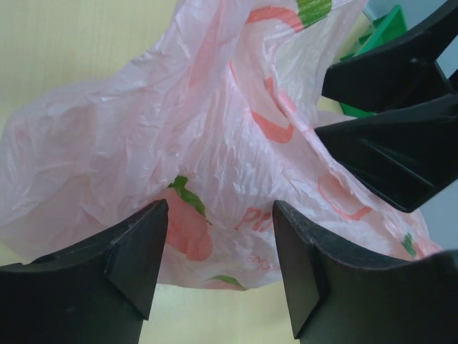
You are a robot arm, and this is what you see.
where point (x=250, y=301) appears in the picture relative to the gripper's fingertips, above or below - Below.
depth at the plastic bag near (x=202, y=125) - 13 cm.
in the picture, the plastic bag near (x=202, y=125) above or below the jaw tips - Above.
